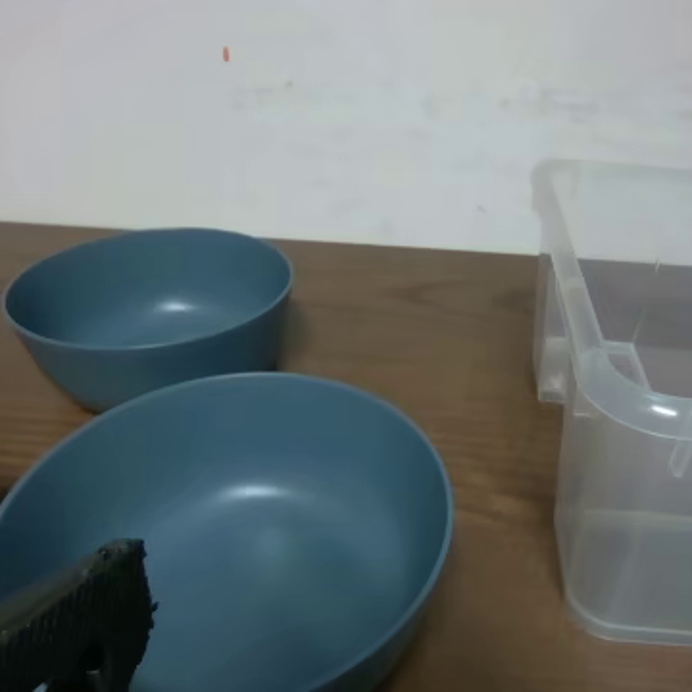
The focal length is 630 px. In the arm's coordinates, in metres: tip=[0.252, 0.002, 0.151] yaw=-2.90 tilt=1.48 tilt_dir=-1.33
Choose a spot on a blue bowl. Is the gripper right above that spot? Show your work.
Blue bowl: at (147, 310)
Spot straight below the gripper: below the image
Offset right in the image ≈ -0.203 m
Offset up in the image ≈ 0.343 m
Image right, in the arm's axes = (cos(yaw), sin(yaw)) = (cos(-2.90), sin(-2.90)) = (-0.971, -0.239)
Image up, in the arm's axes = (-sin(yaw), cos(yaw)) = (0.239, -0.971)
Move = offset right × image right + offset up × image up = -0.203 × (-0.971, -0.239) + 0.343 × (0.239, -0.971) = (0.279, -0.285) m
Target = tip + move = (0.252, 0.002) + (0.279, -0.285) = (0.531, -0.283) m
Distance to move = √(0.279² + (-0.285)²) = 0.399 m
Lined up (within 0.02 m)? 0.399 ≥ 0.02, so no
